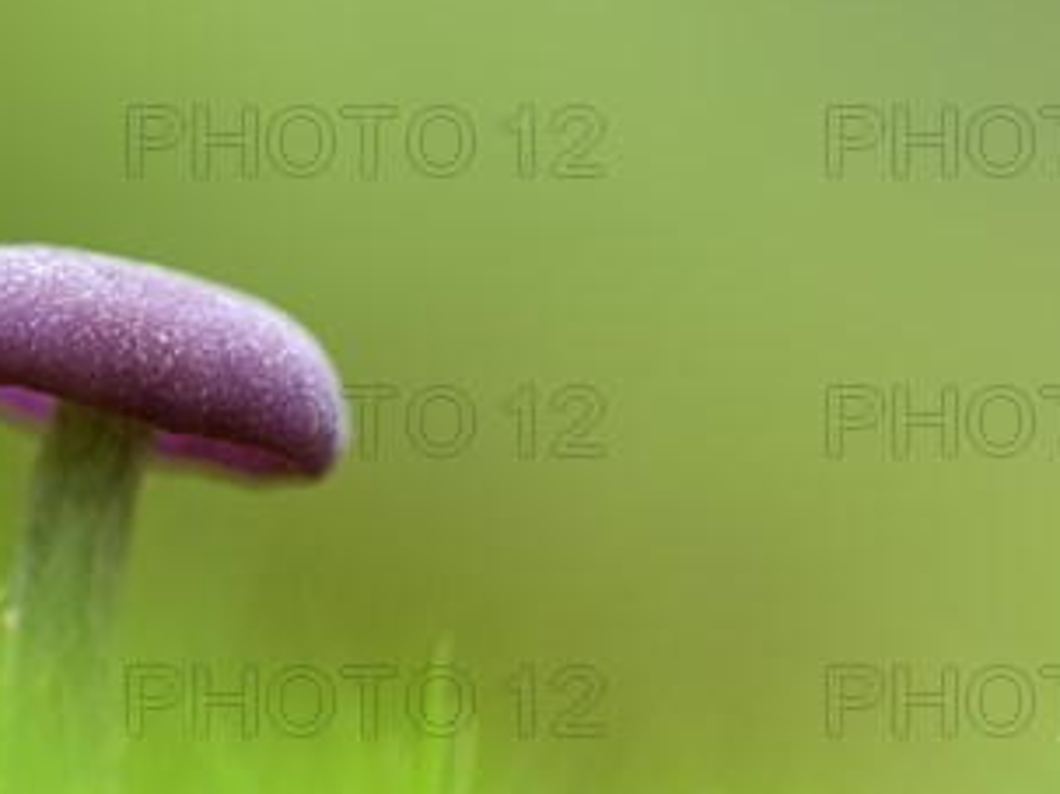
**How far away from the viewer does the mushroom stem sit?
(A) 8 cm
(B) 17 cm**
(B) 17 cm

